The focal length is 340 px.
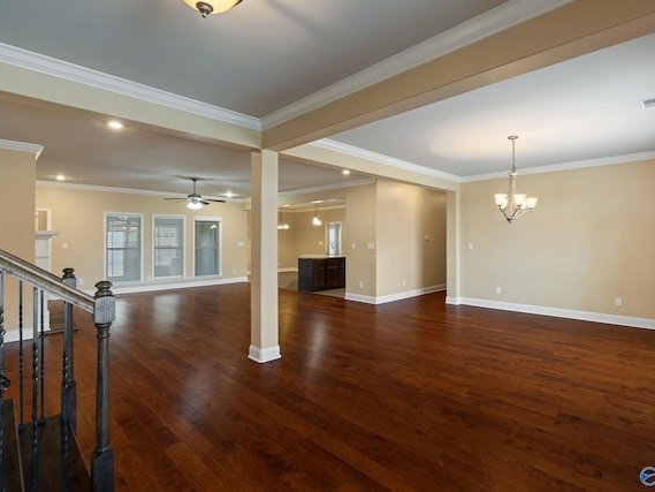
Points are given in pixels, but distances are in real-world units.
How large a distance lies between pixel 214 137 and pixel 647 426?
14.5 feet

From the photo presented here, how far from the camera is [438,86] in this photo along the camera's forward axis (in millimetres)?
2315

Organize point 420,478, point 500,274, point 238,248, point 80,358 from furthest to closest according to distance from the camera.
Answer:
point 238,248 → point 500,274 → point 80,358 → point 420,478

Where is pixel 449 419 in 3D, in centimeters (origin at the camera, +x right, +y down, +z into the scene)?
(96, 136, 264)

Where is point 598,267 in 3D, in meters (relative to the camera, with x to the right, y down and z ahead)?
(4.49, 0.36, 5.48)

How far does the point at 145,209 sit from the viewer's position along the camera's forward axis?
923 centimetres

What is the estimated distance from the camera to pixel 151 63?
2.64m

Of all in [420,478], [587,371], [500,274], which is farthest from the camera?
[500,274]

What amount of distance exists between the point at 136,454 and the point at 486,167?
6.29m

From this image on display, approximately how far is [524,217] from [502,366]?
12.1 ft

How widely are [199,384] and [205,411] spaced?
57 centimetres

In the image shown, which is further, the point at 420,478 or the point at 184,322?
the point at 184,322

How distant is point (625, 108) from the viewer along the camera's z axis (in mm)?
3386

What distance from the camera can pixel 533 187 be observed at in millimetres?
6188

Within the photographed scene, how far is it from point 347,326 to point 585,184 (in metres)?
4.67

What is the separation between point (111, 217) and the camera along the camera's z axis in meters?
8.75

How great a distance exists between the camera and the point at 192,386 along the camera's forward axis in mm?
3320

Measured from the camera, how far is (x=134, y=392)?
321 centimetres

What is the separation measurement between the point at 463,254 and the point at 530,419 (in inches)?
196

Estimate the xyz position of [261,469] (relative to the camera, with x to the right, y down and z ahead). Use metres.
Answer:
(-0.40, 1.37, 2.12)

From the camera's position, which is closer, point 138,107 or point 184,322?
point 138,107

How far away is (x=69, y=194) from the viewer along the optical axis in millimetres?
8106
